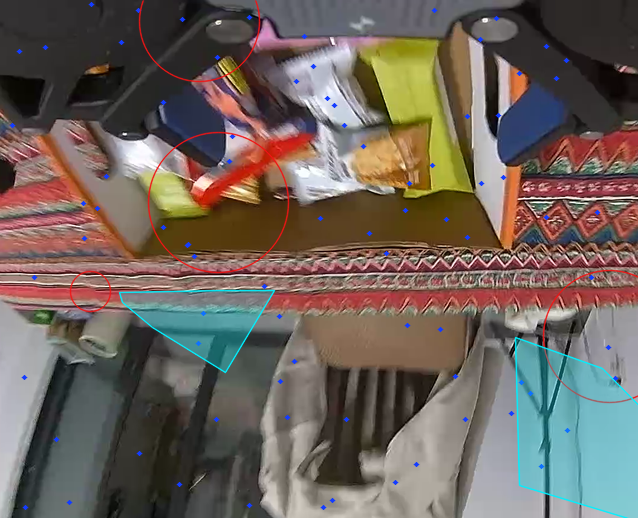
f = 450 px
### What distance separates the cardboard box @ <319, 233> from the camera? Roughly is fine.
355 millimeters.

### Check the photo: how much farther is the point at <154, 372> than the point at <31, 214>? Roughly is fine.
2013 millimeters.

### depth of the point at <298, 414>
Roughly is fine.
1115 millimeters.

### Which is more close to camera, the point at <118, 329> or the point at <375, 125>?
The point at <375, 125>.

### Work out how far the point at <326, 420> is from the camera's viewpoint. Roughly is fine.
1111 millimeters.

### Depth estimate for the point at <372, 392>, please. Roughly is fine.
1144 millimeters.

